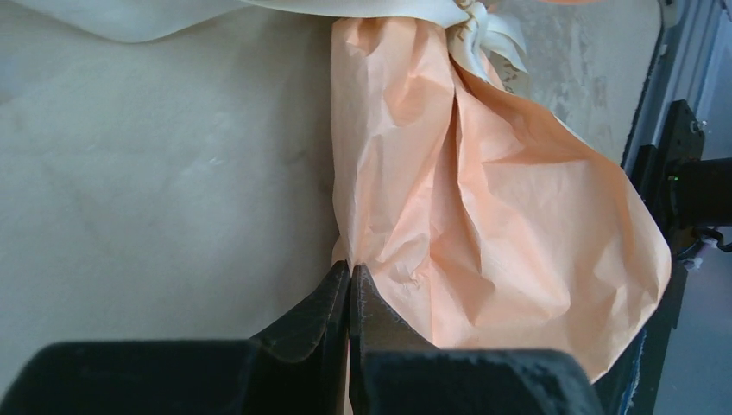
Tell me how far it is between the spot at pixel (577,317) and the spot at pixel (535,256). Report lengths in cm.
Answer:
~3.1 cm
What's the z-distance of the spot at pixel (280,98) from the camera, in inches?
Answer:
~6.7 in
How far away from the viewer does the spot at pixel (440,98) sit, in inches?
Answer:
~5.8 in
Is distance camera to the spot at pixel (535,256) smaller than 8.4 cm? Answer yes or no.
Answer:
no
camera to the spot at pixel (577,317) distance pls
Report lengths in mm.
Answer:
~159 mm
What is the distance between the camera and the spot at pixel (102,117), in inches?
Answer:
~5.3 in
